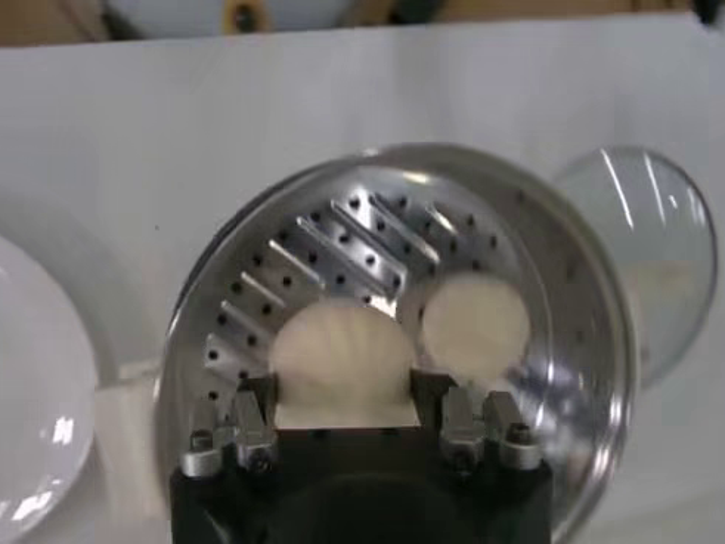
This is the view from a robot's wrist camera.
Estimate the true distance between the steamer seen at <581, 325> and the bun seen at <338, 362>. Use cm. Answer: 21.3 centimeters
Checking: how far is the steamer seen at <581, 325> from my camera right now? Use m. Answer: 0.361 meters
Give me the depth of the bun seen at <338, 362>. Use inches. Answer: 9.1 inches
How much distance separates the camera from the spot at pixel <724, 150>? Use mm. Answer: 605 millimeters
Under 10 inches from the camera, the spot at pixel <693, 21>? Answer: no
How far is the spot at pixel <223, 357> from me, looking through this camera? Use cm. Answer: 31.4 centimeters
